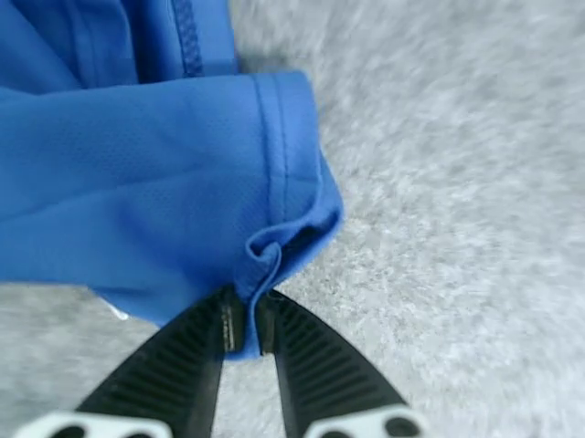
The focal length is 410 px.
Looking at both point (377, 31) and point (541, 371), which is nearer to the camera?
point (377, 31)

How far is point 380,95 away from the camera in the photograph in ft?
0.436

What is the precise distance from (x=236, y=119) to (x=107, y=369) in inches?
4.98

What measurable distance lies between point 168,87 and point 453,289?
125mm

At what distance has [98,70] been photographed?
12.0cm

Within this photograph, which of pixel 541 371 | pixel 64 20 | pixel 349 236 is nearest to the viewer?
pixel 64 20

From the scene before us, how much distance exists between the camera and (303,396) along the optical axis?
0.087m

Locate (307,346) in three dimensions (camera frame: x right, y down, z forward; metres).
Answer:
(0.005, 0.032, 0.101)

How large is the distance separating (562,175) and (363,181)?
0.224 ft

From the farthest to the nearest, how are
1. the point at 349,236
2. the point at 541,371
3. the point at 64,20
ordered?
1. the point at 541,371
2. the point at 349,236
3. the point at 64,20

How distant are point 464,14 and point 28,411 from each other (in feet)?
0.769

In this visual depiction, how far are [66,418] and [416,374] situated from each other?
0.470 ft

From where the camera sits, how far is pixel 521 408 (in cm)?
18.2

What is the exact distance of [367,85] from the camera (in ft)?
0.432

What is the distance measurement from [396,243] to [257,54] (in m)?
0.082

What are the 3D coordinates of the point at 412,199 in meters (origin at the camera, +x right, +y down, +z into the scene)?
(0.044, -0.005, 0.147)

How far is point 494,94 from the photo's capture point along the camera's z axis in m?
0.133

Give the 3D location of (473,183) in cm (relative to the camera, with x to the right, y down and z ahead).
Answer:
(6.5, -1.1, 14.5)

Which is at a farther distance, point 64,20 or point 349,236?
point 349,236

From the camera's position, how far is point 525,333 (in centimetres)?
16.8

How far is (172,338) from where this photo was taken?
0.100m

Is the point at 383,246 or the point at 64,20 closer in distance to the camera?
the point at 64,20

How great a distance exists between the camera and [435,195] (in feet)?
0.480
